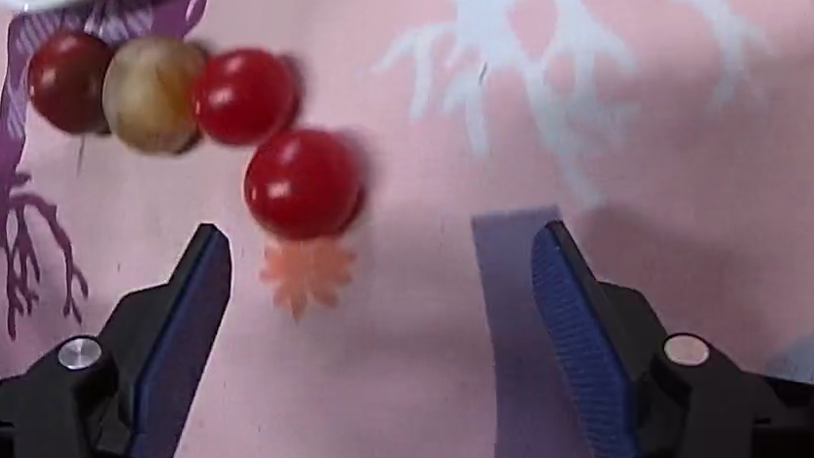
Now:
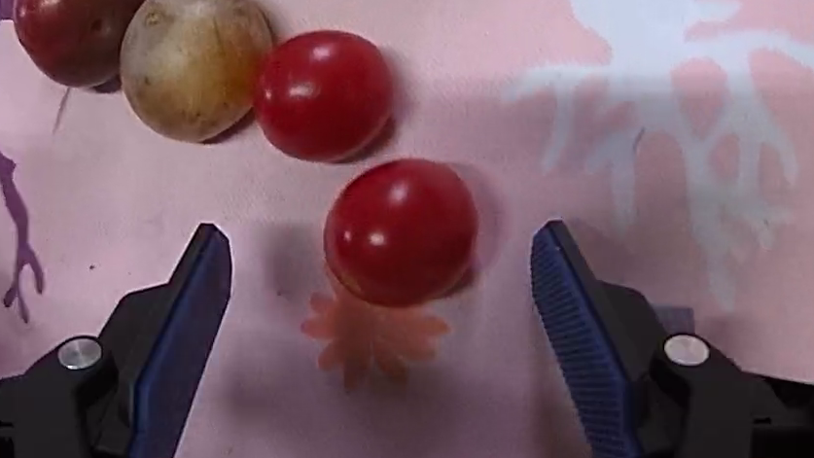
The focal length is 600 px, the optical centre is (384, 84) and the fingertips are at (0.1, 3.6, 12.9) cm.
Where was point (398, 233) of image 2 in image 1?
[294, 183]
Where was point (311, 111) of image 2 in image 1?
[232, 111]
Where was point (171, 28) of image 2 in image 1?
[127, 75]
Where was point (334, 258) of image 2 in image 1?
[252, 211]
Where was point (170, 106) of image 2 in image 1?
[138, 131]
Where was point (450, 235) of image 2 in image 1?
[336, 178]
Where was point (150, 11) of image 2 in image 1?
[114, 66]
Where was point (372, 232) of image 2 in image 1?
[273, 185]
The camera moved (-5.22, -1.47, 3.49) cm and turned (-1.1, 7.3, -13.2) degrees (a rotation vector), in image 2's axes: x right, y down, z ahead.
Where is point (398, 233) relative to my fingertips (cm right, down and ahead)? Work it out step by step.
Match in image 1: (294, 183)
Lens distortion: small
Without the rotation = (294, 183) rotated by (1.1, -7.3, 13.2) degrees = (195, 141)
Disparity in x = 195 - 398 = -203 px
Pixels from centre = 195 - 384 = -189 px
Depth = (focal length · move right - pixels from centre · move ahead) / disparity = (600 · (-5.22) - (-189) · 3.49) / (-203) = (-3132 - (-659.61)) / (-203) = -2472.39 / (-203) = 12.2 cm
Right of the camera = (x - centre x) · depth / focal length = (398 - 384) · 12.2 / 600 = 0.3 cm
Down from the camera = (y - centre y) · depth / focal length = (233 - 84) · 12.2 / 600 = 3.0 cm
From the fingertips = (right, down, depth) - fingertips = (0.3, 3.0, 12.2) - (0.1, 3.6, 12.9) = (0.2, -0.6, -0.7) cm
Between the fingers? yes
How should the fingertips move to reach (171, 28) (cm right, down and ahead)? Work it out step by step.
Match in image 1: (127, 75)
Lens distortion: too large to triangulate
Depth ≈ 13.5 cm
Right of the camera ≈ -5.0 cm
Down from the camera ≈ -1.3 cm
From the fingertips = (right, down, depth) - fingertips = (-5.0, -1.3, 13.5) - (0.1, 3.6, 12.9) = (-5.1, -4.9, 0.6) cm
Between the fingers? no
